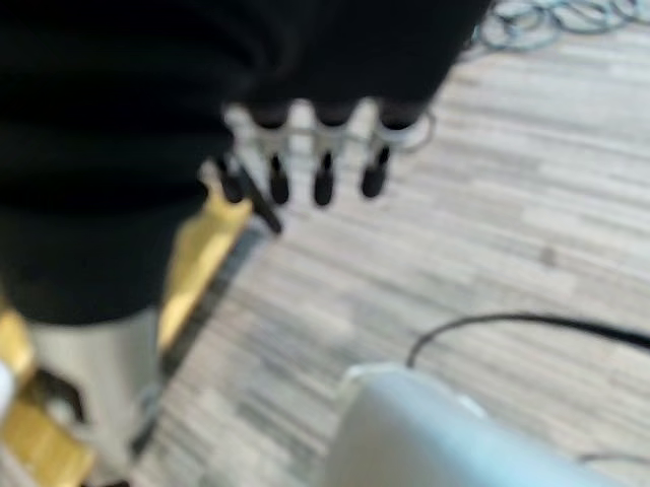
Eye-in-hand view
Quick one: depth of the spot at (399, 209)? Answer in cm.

It's roughly 64.3 cm from the lens.

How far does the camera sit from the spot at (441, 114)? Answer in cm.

Roughly 71.6 cm.

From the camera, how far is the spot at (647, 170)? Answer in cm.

Its depth is about 56.6 cm.

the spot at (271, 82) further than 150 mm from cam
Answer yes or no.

no

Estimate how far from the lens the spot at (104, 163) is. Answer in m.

Estimated at 0.062 m.

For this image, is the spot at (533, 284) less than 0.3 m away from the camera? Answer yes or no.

no

